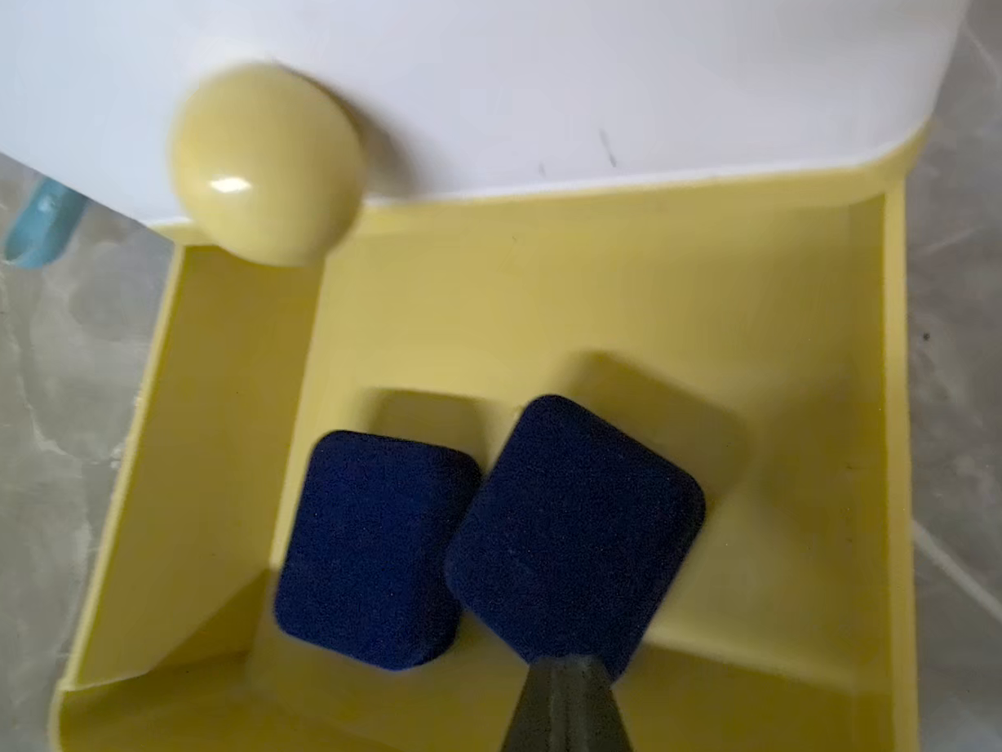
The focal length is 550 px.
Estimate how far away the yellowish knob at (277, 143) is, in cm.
8.2
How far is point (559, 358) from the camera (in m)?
0.177
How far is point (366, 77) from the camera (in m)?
0.085
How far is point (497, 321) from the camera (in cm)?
18.9
